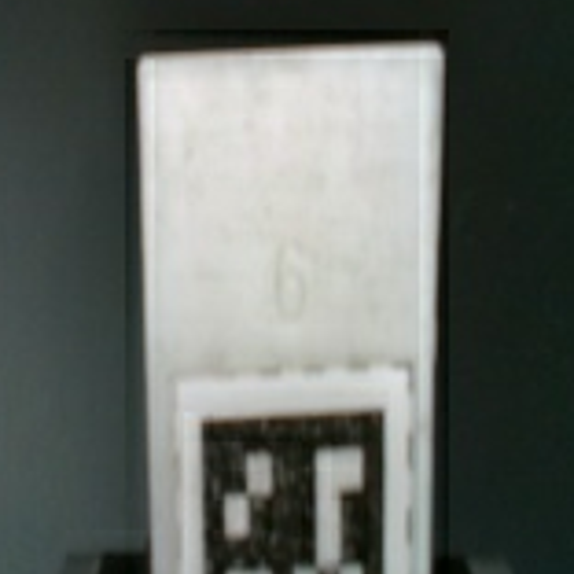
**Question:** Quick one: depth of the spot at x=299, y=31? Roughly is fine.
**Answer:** about 4 inches

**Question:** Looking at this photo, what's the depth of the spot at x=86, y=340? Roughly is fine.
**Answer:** about 4 inches

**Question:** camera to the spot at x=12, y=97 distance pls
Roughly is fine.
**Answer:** about 4 inches

